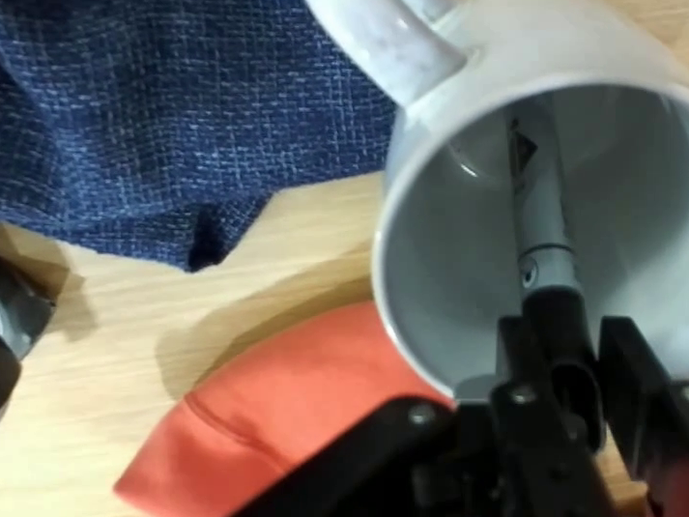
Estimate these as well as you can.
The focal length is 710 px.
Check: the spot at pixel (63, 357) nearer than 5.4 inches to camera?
no
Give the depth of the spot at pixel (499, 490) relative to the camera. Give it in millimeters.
107 millimeters
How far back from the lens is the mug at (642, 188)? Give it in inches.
8.2 inches
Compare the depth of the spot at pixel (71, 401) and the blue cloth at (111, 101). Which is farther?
the spot at pixel (71, 401)
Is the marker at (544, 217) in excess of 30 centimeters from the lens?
no
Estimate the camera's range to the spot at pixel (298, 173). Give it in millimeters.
256 millimeters
